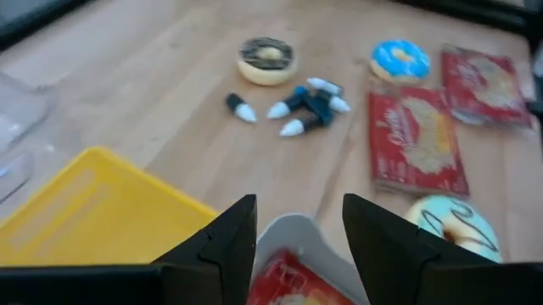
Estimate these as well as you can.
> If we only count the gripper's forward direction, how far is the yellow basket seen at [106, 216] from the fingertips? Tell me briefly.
About 13.0 cm, forward only.
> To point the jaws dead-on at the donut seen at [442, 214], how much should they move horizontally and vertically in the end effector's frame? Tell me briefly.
14.8 cm right and 8.5 cm down should do it.
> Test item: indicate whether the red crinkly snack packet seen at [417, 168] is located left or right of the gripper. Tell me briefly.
Right.
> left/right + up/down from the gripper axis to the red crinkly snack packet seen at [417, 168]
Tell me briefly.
The gripper should go 14.8 cm right and 6.1 cm down.
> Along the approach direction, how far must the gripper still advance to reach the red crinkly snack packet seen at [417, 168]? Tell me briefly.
Looks like 18.2 cm.
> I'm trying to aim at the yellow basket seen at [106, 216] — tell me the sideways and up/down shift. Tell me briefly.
Translate 17.2 cm left and 9.0 cm down.
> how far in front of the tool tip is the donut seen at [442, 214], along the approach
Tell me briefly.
12.7 cm along the approach axis.
